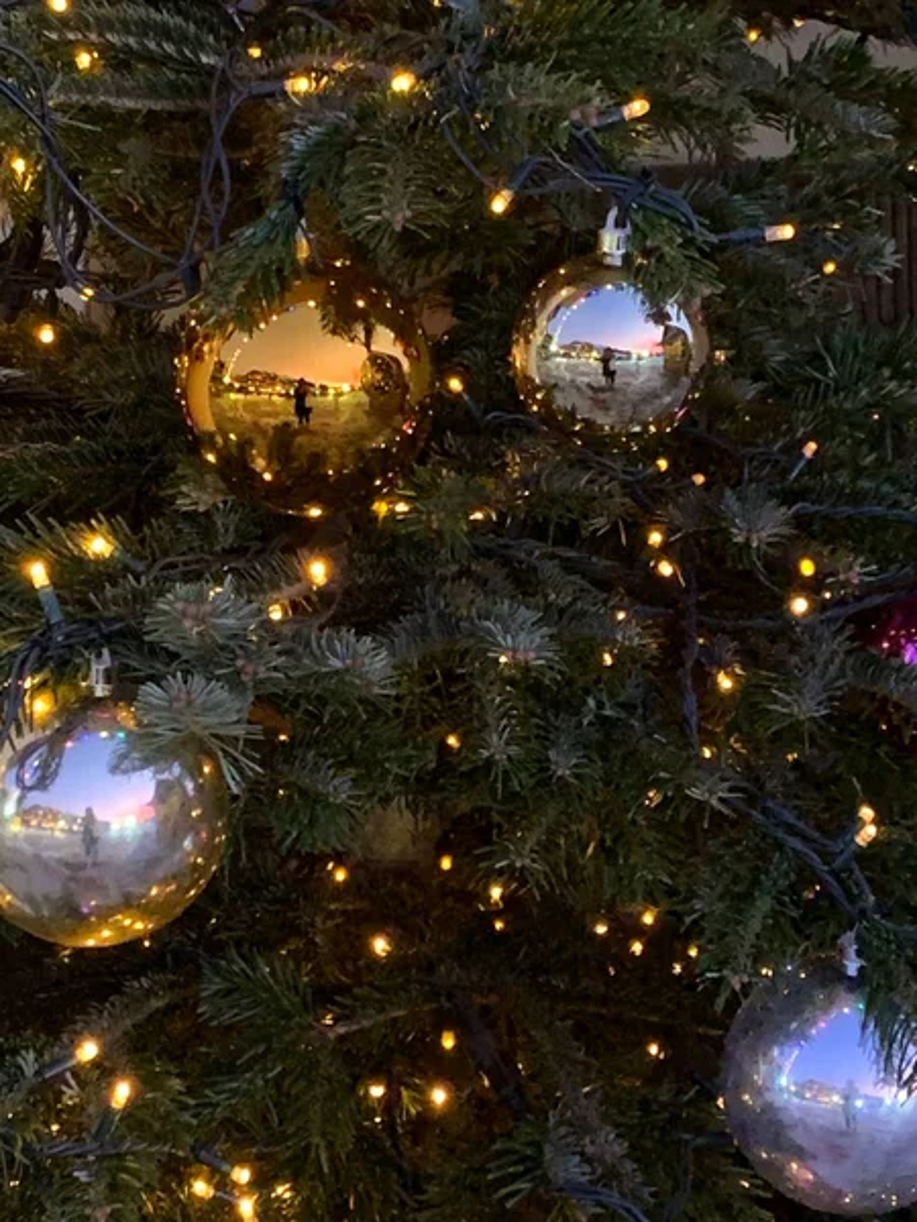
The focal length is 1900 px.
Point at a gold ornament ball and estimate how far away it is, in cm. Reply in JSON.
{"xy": [608, 349], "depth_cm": 78.3}
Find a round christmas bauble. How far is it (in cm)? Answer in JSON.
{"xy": [308, 394], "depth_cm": 78.5}
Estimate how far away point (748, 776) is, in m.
0.841
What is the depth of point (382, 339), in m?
0.792
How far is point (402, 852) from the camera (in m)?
1.017
